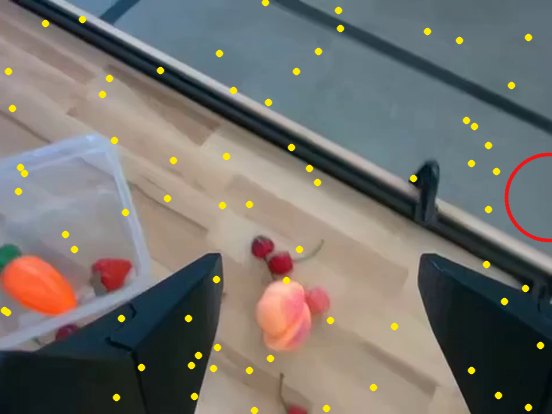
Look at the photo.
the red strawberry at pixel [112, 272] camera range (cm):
38.4
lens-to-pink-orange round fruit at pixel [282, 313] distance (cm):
34.2
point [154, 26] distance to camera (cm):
174.3
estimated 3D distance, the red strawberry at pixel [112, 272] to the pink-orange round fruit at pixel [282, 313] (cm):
17.8
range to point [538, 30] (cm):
189.4
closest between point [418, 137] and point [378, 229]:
point [378, 229]
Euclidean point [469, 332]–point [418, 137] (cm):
163.8
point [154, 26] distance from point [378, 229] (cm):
171.3
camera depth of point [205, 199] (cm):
42.7
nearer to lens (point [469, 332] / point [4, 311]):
point [469, 332]
